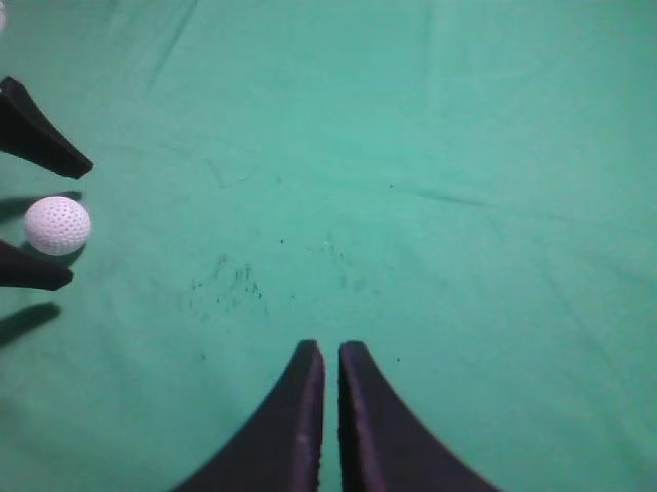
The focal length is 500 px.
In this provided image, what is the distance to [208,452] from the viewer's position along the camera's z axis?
28.6cm

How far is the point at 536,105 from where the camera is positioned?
0.414 meters

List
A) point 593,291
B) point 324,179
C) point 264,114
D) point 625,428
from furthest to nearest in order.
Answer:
point 264,114
point 324,179
point 593,291
point 625,428

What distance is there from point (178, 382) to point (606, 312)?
0.880 ft

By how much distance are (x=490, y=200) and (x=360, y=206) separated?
0.094 metres

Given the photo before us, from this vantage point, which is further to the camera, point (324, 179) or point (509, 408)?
point (324, 179)

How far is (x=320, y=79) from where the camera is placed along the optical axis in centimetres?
44.3

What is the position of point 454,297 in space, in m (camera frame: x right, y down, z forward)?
(0.080, 0.045, 0.327)

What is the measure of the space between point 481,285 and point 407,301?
2.00 inches

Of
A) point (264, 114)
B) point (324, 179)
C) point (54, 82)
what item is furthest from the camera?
point (54, 82)

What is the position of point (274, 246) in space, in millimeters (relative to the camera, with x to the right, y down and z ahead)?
(-40, 13, 355)

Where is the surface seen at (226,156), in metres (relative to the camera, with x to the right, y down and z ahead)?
(-0.083, -0.058, 0.402)

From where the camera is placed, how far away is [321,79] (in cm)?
44.3

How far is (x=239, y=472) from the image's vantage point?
0.067 m

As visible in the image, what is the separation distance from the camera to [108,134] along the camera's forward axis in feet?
1.383

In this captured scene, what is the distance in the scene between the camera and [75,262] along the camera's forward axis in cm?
35.7

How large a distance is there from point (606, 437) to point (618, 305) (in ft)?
0.272

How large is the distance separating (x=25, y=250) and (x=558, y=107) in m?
0.423

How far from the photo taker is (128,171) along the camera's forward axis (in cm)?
39.9

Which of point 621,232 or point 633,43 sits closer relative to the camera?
point 621,232

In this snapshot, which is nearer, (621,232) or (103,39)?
(621,232)

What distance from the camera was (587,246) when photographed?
0.343 meters

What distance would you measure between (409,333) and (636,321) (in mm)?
140
